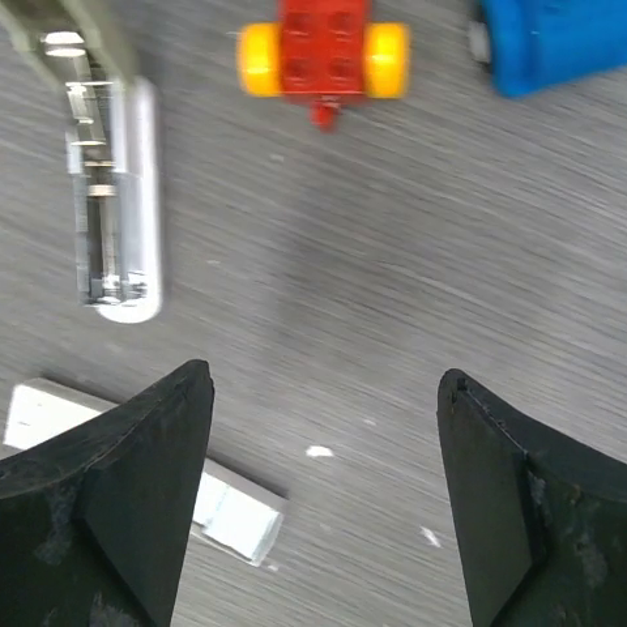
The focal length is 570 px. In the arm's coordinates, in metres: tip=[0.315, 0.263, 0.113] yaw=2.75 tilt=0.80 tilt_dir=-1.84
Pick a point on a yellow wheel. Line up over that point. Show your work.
Yellow wheel: pixel (385, 35)
Going straight down, the gripper lands at: (354, 333)
Offset right in the image ≈ 0.014 m
Offset up in the image ≈ 0.114 m
Image right, in the arm's axes = (cos(yaw), sin(yaw)) = (cos(2.75), sin(2.75)) = (-0.924, 0.382)
Image up, in the arm's axes = (-sin(yaw), cos(yaw)) = (-0.382, -0.924)
Move = offset right * image right + offset up * image up = 0.014 * (-0.924, 0.382) + 0.114 * (-0.382, -0.924) = (-0.056, -0.100) m
New position = tip + move = (0.315, 0.263) + (-0.056, -0.100) = (0.259, 0.163) m
Distance to move = sqrt((-0.056)^2 + (-0.100)^2) = 0.115 m
Lined up before the move (within 0.02 m)? 0.115 >= 0.02, so no
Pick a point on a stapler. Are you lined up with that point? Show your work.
Stapler: pixel (67, 35)
Going straight down, the gripper lands at: (354, 333)
Offset right in the image ≈ -0.096 m
Offset up in the image ≈ 0.109 m
Image right, in the arm's axes = (cos(yaw), sin(yaw)) = (cos(2.75), sin(2.75)) = (-0.924, 0.382)
Image up, in the arm's axes = (-sin(yaw), cos(yaw)) = (-0.382, -0.924)
Move = offset right * image right + offset up * image up = -0.096 * (-0.924, 0.382) + 0.109 * (-0.382, -0.924) = (0.047, -0.137) m
New position = tip + move = (0.315, 0.263) + (0.047, -0.137) = (0.362, 0.126) m
Distance to move = sqrt(0.047^2 + (-0.137)^2) = 0.145 m
Lined up (within 0.02 m)? 0.145 >= 0.02, so no
